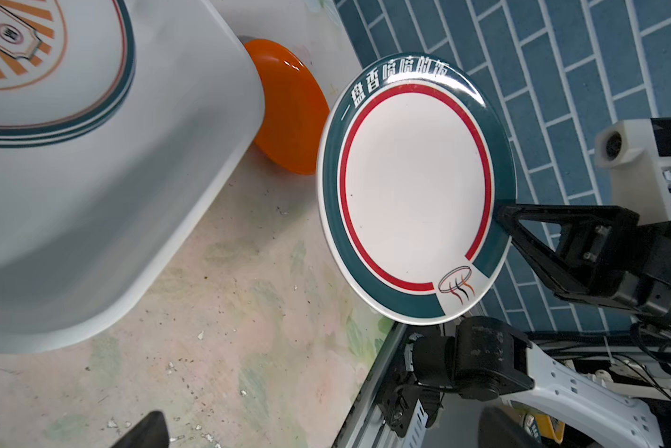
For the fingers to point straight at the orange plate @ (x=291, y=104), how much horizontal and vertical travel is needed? 3 centimetres to the left, 5 centimetres up
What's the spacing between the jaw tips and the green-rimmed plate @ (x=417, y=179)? 19 centimetres
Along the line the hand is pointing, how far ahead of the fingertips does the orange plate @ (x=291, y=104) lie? 36 centimetres
